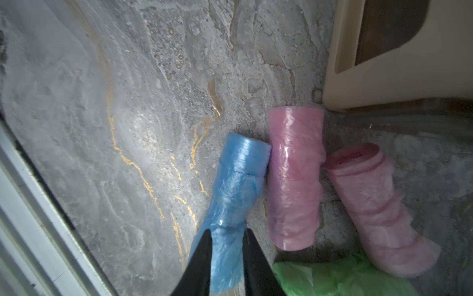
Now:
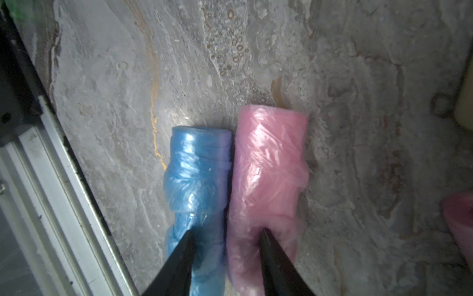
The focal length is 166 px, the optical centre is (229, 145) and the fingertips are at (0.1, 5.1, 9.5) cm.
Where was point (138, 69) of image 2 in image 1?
[93, 75]
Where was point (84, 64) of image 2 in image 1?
[35, 71]
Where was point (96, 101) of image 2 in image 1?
[51, 105]
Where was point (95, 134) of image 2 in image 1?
[52, 135]
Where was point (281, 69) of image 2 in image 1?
[213, 73]
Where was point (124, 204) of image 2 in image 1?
[87, 197]
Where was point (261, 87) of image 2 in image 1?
[200, 87]
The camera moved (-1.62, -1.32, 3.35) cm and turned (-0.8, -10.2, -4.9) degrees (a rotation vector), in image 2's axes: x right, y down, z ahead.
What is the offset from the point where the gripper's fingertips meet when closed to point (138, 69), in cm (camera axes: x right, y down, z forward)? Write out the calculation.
Same point in image 1: (93, 75)
Lens distortion: small
Corrected for the turn = (93, 75) rotated by (0.8, 10.2, 4.9) degrees = (141, 71)
Shift in x = 141 - 138 = 3 px, too small to triangulate
Depth by eye ≈ 12.1 cm
Right of the camera ≈ -6.6 cm
Down from the camera ≈ -5.1 cm
Offset = (right, down, depth) - fingertips = (-6.6, -5.1, 12.1) - (0.1, 5.1, 9.5) = (-6.7, -10.2, 2.6) cm
Between the fingers? no
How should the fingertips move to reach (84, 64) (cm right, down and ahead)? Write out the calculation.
Same point in image 1: (35, 71)
Lens distortion: small
Corrected for the turn = (35, 71) rotated by (0.8, 10.2, 4.9) degrees = (98, 68)
Shift in x = 98 - 84 = 14 px
Pixels from centre = 98 - 229 = -131 px
Depth = (focal length * move right - pixels from centre * move ahead) / shift = (166 * (-1.62) - (-131) * 3.35) / 14 = (-268.92 - (-438.85)) / 14 = 169.93 / 14 = 12.1 cm
Right of the camera ≈ -10.6 cm
Down from the camera ≈ -5.5 cm
Offset = (right, down, depth) - fingertips = (-10.6, -5.5, 12.1) - (0.1, 5.1, 9.5) = (-10.7, -10.6, 2.6) cm
Between the fingers? no
